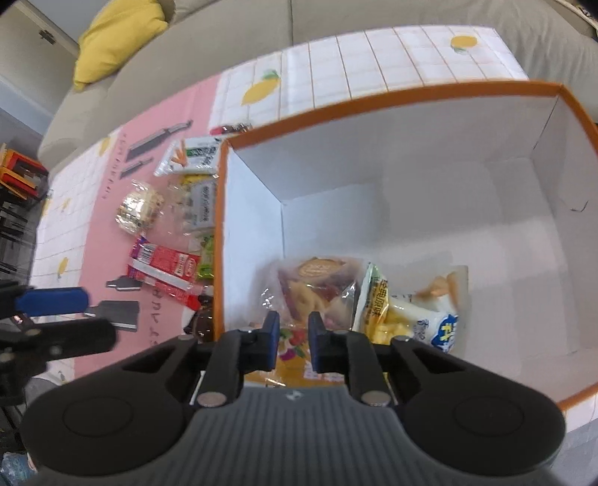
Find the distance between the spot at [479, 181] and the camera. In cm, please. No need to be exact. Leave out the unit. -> 22
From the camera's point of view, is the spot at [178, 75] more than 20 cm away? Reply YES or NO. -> YES
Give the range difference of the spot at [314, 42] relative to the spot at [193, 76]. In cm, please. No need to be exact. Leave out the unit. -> -10
